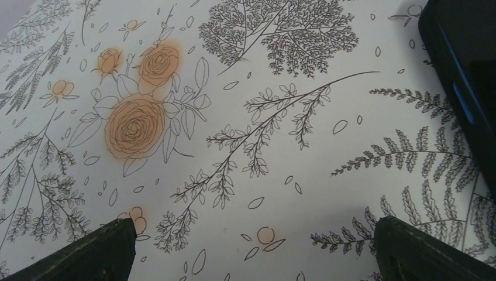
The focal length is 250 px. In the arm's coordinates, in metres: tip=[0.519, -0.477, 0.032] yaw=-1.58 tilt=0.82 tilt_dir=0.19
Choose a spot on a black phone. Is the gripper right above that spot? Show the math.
Black phone: at (457, 21)
Going straight down, the gripper lands at: (261, 231)
Offset right in the image ≈ 0.089 m
Offset up in the image ≈ 0.083 m
Image right, in the arm's axes = (cos(yaw), sin(yaw)) = (cos(-1.58), sin(-1.58)) = (-0.009, -1.000)
Image up, in the arm's axes = (-sin(yaw), cos(yaw)) = (1.000, -0.009)
Move = offset right * image right + offset up * image up = 0.089 * (-0.009, -1.000) + 0.083 * (1.000, -0.009) = (0.082, -0.090) m
Goal = tip + move = (0.519, -0.477) + (0.082, -0.090) = (0.601, -0.567) m
Length of the move = sqrt(0.082^2 + (-0.090)^2) = 0.122 m
Lined up (within 0.02 m)? 0.122 >= 0.02, so no
